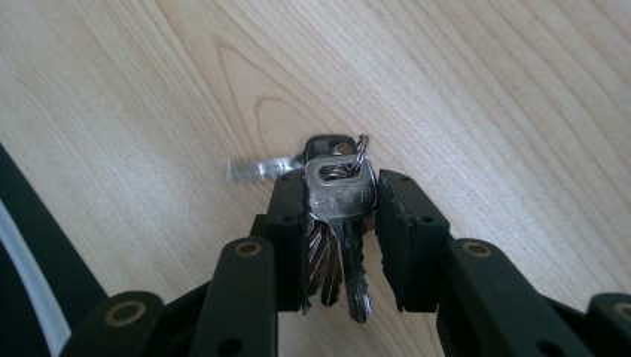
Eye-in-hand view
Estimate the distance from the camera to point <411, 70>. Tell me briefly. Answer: The camera sees point <411, 70> at a depth of 126 mm.
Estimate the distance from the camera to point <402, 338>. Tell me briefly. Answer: The camera sees point <402, 338> at a depth of 125 mm.
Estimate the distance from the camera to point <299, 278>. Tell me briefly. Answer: The camera sees point <299, 278> at a depth of 76 mm.
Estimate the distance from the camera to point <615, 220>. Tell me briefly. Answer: The camera sees point <615, 220> at a depth of 120 mm.
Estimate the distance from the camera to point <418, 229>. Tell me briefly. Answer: The camera sees point <418, 229> at a depth of 72 mm.
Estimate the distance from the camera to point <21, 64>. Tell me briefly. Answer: The camera sees point <21, 64> at a depth of 137 mm.
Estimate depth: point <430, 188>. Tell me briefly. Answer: The camera's distance to point <430, 188> comes out to 125 mm.
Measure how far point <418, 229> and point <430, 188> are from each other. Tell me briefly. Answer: Straight-line distance, point <418, 229> to point <430, 188>: 58 mm.
